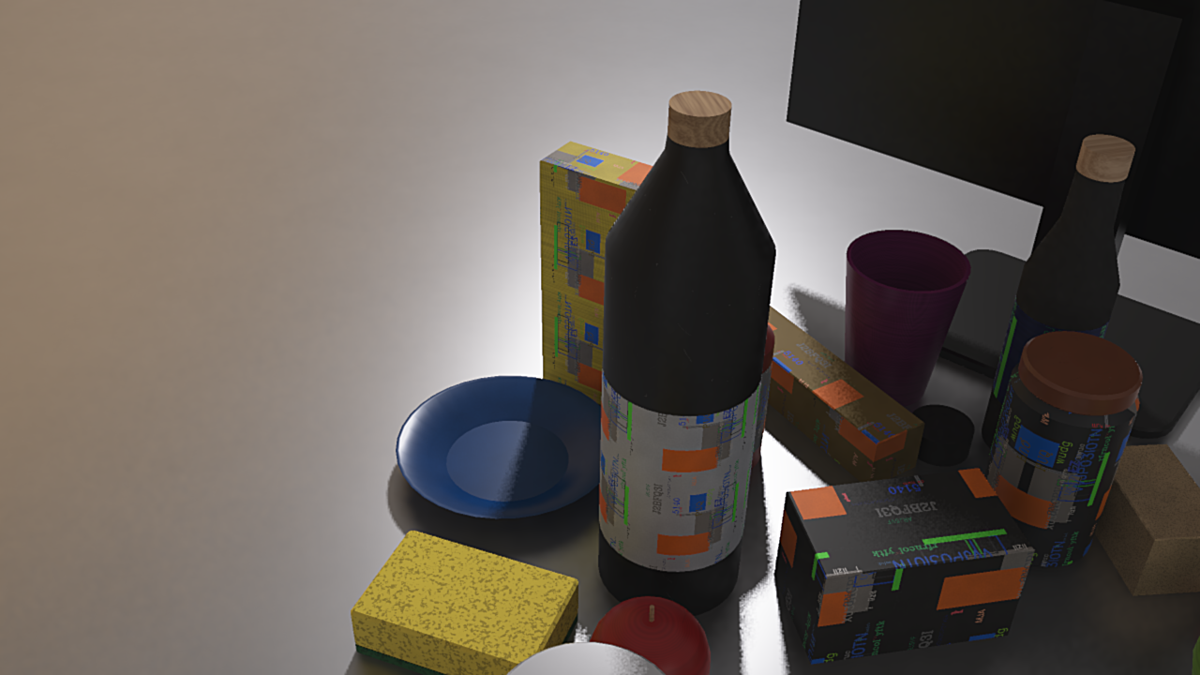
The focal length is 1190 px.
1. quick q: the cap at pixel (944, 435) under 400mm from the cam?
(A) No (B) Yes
A
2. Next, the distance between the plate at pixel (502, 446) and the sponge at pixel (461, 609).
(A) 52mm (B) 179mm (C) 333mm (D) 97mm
B
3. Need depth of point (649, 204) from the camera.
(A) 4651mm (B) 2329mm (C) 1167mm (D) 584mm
D
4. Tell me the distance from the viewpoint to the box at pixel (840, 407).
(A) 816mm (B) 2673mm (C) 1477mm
A
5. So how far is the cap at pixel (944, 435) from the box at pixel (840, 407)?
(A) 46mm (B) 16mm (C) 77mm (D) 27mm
C
